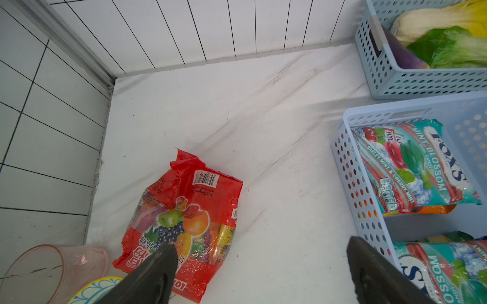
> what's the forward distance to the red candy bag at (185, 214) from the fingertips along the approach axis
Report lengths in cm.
11.7 cm
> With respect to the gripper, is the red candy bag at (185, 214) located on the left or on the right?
Left
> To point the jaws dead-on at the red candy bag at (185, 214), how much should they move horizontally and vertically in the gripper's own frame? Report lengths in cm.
Left by 9.5 cm; down by 9.5 cm
